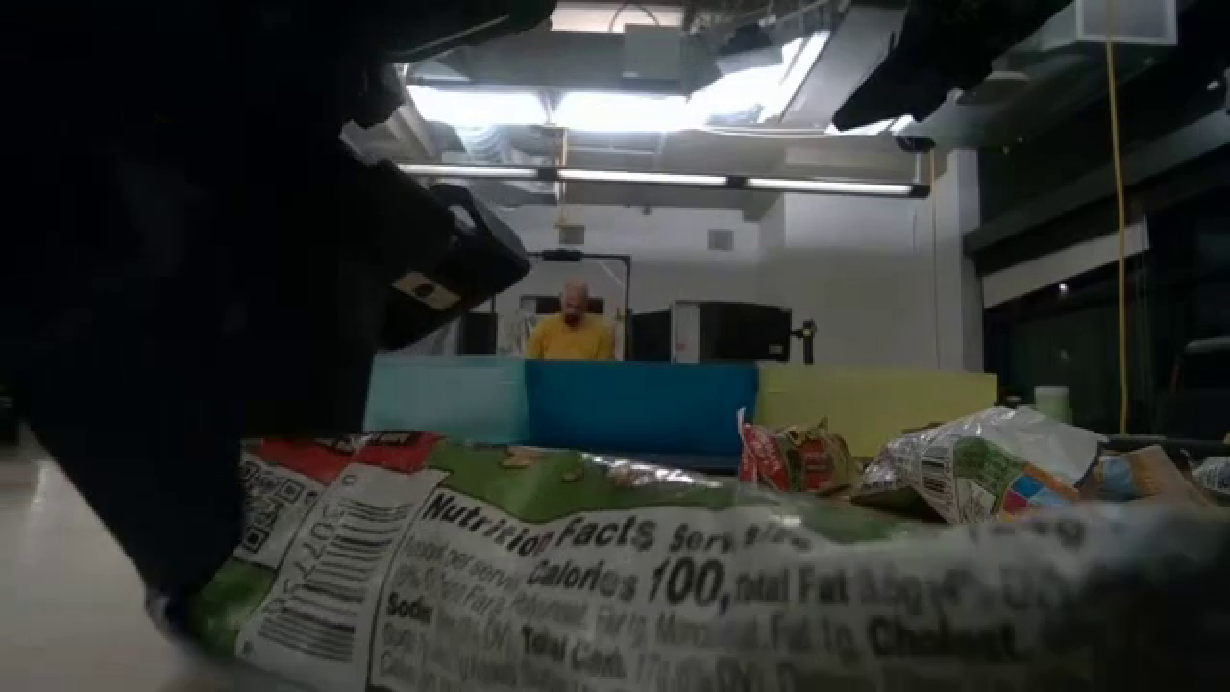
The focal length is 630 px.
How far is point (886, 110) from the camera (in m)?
0.419
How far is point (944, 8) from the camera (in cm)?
40.0
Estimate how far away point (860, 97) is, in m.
0.421
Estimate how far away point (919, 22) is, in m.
0.394
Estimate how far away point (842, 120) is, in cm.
42.8
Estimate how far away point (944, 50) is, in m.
0.390
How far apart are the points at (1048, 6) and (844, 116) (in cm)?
12.3
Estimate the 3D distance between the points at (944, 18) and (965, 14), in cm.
1.3
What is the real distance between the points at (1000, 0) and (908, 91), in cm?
8.0
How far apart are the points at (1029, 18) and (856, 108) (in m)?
0.109
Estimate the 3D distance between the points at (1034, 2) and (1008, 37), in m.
0.020
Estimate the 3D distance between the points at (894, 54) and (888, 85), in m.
0.019
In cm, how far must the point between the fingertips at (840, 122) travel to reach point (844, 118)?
0.8
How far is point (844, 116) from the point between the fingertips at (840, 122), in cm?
0.8
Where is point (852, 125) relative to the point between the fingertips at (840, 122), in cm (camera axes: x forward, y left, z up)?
0.2, -0.9, -0.2
